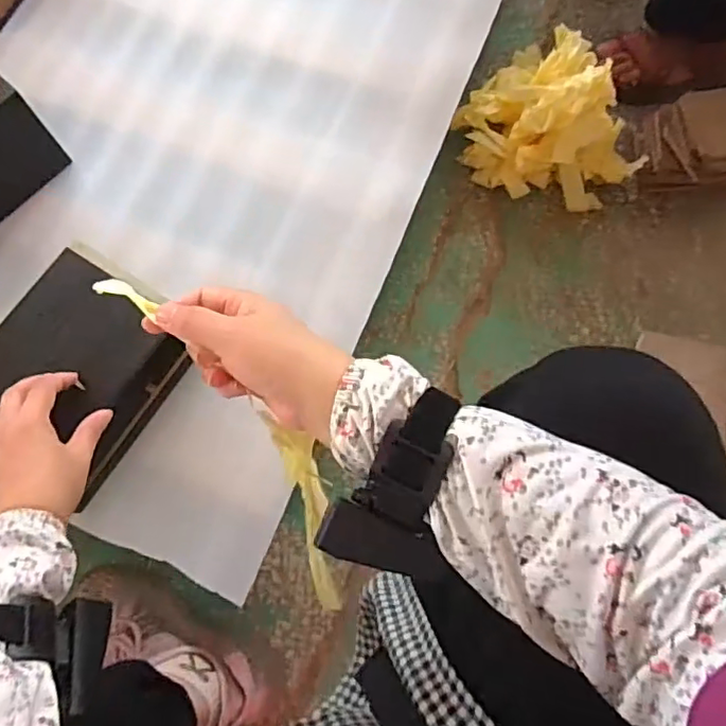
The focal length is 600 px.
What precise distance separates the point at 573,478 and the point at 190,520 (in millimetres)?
429

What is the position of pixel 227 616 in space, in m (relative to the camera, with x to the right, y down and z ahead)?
(-0.155, 0.282, 0.702)

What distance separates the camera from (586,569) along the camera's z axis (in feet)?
0.941

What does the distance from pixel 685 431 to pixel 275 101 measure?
1.912 ft

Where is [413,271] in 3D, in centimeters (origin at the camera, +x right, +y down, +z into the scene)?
(6.7, -12.5, 80.0)

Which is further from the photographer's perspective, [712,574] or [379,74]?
[379,74]

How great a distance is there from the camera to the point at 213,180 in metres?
0.690

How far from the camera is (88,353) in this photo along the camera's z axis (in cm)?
53.0

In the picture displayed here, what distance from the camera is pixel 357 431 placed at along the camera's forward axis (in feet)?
1.052

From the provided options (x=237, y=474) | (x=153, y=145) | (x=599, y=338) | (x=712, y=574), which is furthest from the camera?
(x=599, y=338)

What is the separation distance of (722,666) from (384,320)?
57.0cm

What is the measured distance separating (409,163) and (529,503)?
0.487 m

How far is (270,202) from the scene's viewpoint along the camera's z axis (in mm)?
683

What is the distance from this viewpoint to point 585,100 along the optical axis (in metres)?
0.677

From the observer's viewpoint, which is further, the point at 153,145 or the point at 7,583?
the point at 153,145

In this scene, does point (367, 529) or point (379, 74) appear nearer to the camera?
point (367, 529)

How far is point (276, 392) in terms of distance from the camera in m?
0.343

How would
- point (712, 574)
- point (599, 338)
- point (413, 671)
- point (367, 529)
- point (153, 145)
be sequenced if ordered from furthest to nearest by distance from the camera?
point (599, 338) → point (153, 145) → point (413, 671) → point (367, 529) → point (712, 574)

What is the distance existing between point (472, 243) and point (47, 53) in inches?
24.40

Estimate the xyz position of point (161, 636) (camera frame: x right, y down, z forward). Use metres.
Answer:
(-0.200, 0.266, 0.612)

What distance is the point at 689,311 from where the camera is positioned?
0.827m

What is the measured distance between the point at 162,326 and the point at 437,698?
0.934 feet

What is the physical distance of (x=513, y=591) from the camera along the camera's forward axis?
0.306 metres
